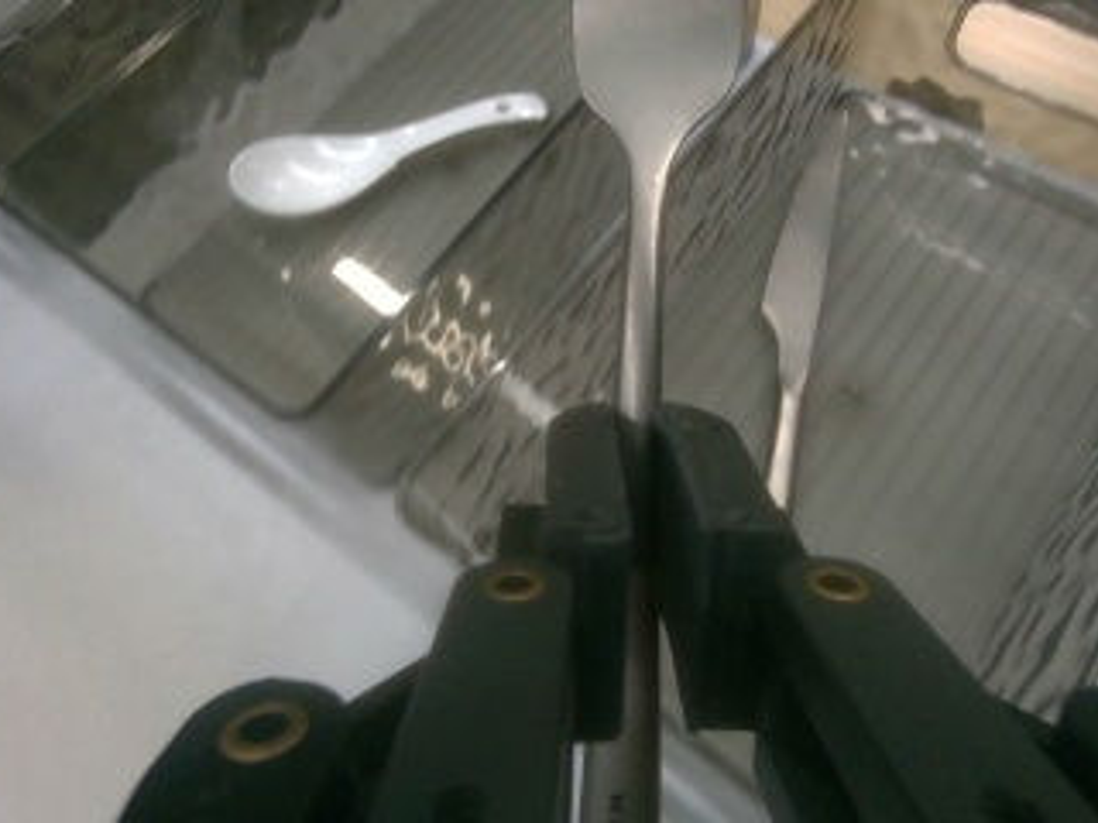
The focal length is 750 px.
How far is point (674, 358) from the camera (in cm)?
27.9
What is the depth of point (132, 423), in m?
0.295
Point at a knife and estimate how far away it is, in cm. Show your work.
Location: (801, 324)
Opposite edges: (762, 308), (819, 316)
Apparent span = √((819 - 762)² + (316 - 308)²) = 58 px
Physical span ≈ 2.1 cm
Depth = focal length · physical span / apparent span = 750 · 2.1 / 58 = 27.2 cm
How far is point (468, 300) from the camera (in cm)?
23.9
